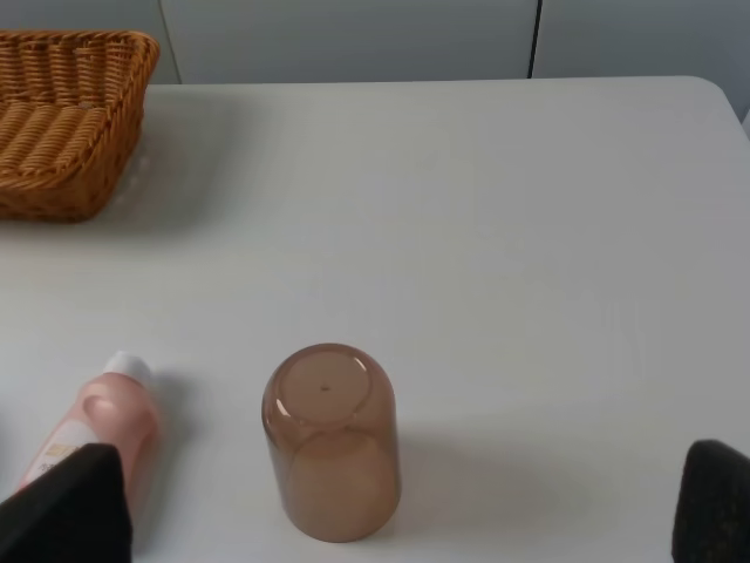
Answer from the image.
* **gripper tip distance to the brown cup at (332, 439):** 193 mm
